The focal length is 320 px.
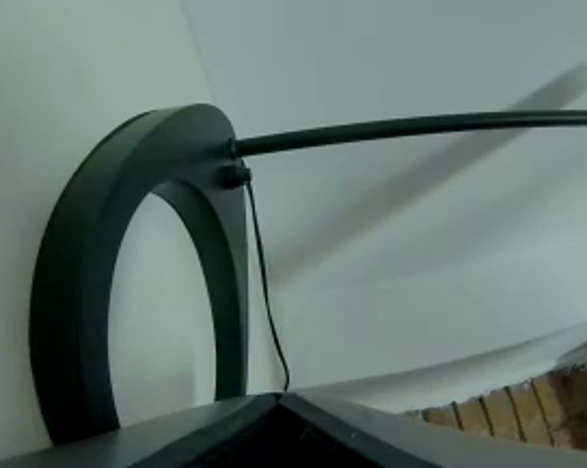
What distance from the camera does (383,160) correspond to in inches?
12.58

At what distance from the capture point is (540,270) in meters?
0.45

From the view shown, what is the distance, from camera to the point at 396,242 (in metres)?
0.42

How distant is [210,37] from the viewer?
21.9 cm

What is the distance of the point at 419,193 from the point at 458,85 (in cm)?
12.8

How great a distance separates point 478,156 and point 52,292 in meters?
0.38

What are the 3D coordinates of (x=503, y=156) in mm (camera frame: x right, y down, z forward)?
(237, -87, 329)

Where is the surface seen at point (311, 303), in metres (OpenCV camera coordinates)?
(0.027, 0.099, 0.460)

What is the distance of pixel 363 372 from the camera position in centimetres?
39.0

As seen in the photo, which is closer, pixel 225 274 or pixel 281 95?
pixel 225 274

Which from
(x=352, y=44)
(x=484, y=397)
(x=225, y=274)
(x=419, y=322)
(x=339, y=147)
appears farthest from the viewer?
(x=484, y=397)

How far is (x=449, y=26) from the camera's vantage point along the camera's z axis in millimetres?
226

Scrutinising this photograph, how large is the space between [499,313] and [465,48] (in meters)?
0.35

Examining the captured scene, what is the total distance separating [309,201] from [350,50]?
0.527ft

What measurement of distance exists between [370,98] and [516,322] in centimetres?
37.3

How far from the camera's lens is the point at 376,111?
27.9cm

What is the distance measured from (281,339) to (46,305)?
1.288ft

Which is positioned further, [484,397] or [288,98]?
[484,397]

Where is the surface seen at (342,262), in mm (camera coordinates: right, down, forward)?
(66, 38, 434)

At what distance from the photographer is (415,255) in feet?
1.46

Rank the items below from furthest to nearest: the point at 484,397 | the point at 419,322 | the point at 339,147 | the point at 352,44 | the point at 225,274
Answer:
the point at 484,397 → the point at 419,322 → the point at 339,147 → the point at 352,44 → the point at 225,274

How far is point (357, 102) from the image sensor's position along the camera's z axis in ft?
0.89
